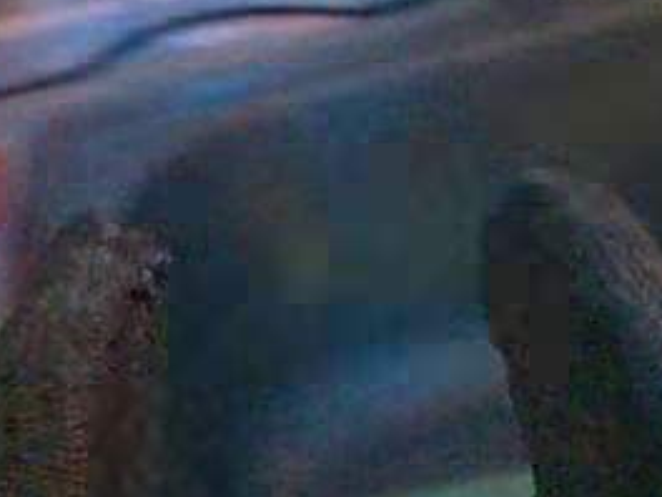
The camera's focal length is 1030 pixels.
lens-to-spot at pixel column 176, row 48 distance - 53.5 centimetres
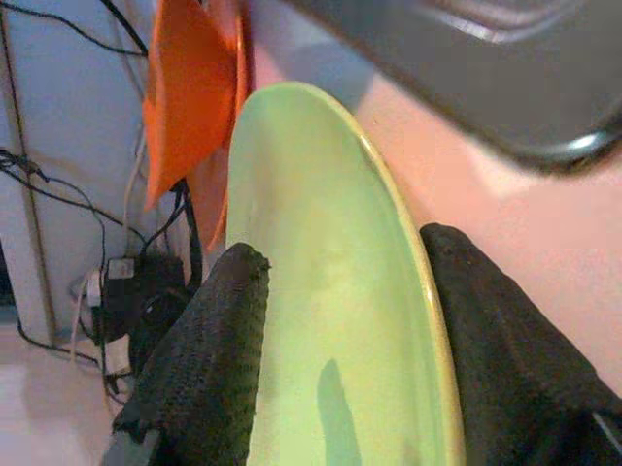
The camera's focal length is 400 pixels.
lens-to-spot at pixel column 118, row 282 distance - 55.6 centimetres
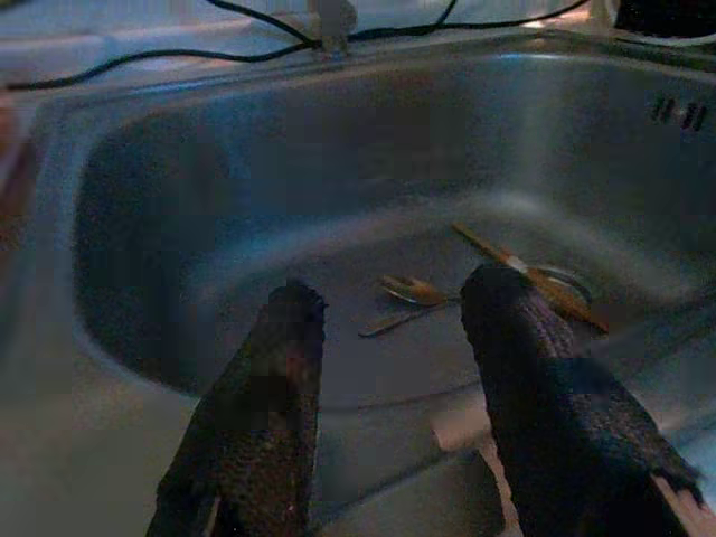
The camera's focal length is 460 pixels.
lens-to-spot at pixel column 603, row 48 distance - 45.7 centimetres
